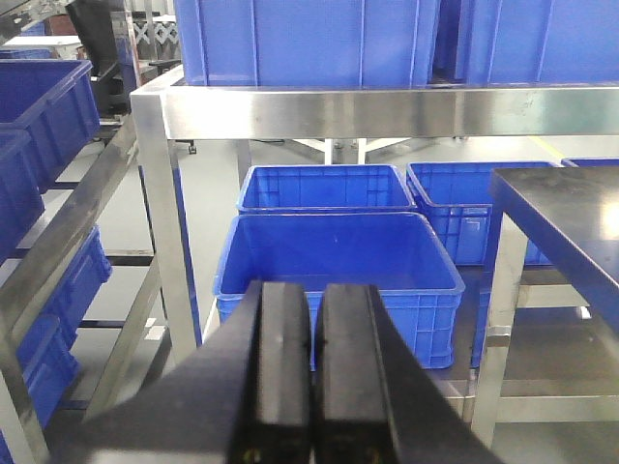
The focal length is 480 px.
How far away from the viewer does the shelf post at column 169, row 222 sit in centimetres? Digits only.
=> 66.2
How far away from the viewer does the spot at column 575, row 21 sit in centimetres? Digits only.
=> 61.3
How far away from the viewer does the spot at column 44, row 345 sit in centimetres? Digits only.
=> 96.7
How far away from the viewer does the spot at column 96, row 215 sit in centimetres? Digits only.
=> 100.7
